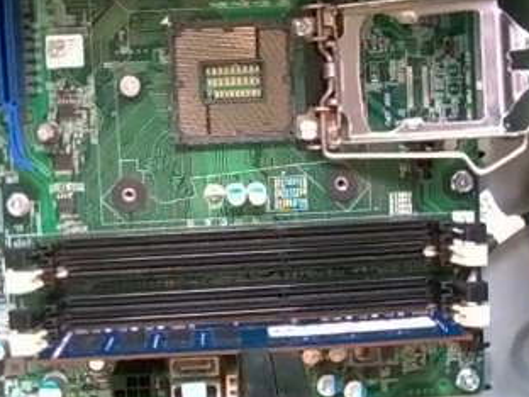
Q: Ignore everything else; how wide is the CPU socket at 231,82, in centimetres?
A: ~4.1 centimetres
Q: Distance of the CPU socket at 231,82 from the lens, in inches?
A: ~9.2 inches
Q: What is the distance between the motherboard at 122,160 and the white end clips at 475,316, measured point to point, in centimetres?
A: ~13.1 centimetres
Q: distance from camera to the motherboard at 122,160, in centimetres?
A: ~23.6 centimetres
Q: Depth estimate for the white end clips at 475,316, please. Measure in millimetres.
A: ~224 millimetres
